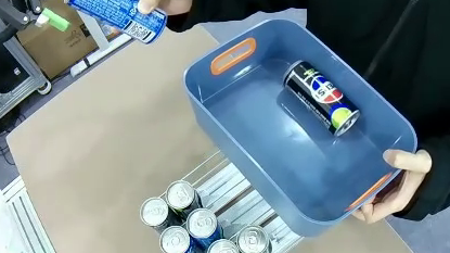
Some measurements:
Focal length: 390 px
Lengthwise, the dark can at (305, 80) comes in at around 11.8 centimeters.
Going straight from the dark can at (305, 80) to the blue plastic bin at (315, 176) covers 13.5 centimeters.
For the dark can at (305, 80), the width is 4.8 centimeters.
